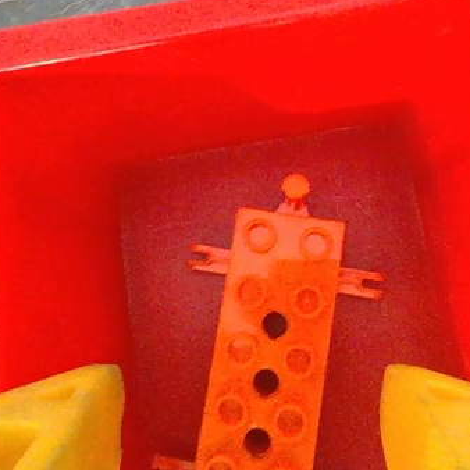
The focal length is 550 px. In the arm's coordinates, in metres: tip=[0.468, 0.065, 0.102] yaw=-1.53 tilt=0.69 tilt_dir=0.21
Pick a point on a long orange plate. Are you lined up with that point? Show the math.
Long orange plate: pixel (267, 331)
Going straight down, the gripper lands at: (280, 363)
Error right in the picture ≈ -0.004 m
Error up in the picture ≈ 0.008 m
Picture right, in the arm's axes = (cos(yaw), sin(yaw)) = (cos(-1.53), sin(-1.53)) = (0.041, -0.999)
Picture up, in the arm's axes = (-sin(yaw), cos(yaw)) = (0.999, 0.041)
Move = error right × picture right + error up × picture up = -0.004 × (0.041, -0.999) + 0.008 × (0.999, 0.041) = (0.008, 0.004) m
Target = tip + move = (0.468, 0.065) + (0.008, 0.004) = (0.476, 0.069) m
Length of the move = √(0.008² + 0.004²) = 0.009 m
Lined up (within 0.02 m)? 0.009 < 0.02, so yes
